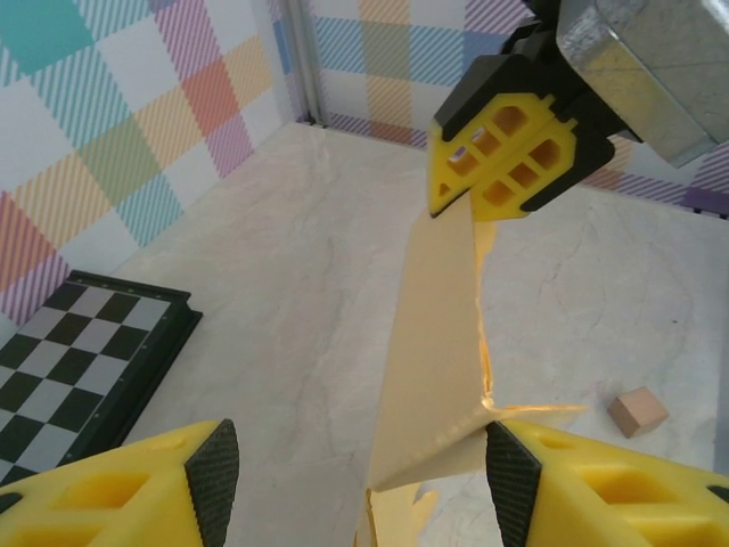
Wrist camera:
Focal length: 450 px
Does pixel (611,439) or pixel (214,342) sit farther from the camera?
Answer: Pixel (214,342).
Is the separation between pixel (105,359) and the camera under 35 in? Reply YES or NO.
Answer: YES.
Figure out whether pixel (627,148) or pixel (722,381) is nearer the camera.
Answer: Pixel (722,381).
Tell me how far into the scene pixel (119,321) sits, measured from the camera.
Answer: Roughly 20 in.
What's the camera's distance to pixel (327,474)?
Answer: Roughly 16 in.
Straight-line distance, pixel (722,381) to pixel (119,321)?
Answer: Roughly 25 in.
